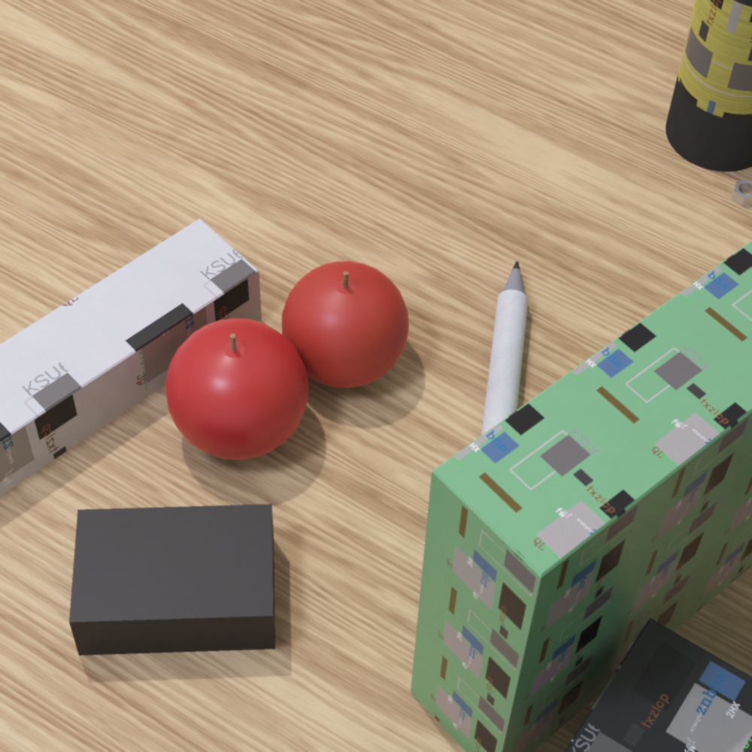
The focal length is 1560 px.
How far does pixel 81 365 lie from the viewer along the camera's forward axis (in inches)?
28.55

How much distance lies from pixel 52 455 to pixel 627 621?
0.28 metres

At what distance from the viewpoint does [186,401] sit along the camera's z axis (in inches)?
27.75

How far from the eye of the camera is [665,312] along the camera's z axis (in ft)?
1.89

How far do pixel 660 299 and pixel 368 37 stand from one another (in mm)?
249

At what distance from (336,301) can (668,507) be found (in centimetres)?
22.7

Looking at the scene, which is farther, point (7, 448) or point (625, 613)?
point (7, 448)

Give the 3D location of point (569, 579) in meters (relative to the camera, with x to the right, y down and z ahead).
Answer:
(0.066, 0.069, 0.531)

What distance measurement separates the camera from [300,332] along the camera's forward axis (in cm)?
73.5

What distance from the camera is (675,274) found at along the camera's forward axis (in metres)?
0.82

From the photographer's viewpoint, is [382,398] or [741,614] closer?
[741,614]

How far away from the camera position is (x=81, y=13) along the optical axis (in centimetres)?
92.8

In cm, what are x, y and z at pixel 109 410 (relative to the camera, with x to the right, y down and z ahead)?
(-12.8, 1.7, 74.7)

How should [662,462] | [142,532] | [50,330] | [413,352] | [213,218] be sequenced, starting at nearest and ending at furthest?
1. [662,462]
2. [142,532]
3. [50,330]
4. [413,352]
5. [213,218]

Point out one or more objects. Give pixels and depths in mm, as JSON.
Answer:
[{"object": "block", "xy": [174, 580], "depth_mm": 669}, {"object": "nut", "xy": [741, 196], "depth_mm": 844}]

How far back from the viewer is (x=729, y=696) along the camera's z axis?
603mm

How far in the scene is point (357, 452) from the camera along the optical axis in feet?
2.45

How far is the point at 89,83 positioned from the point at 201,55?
6.7 centimetres
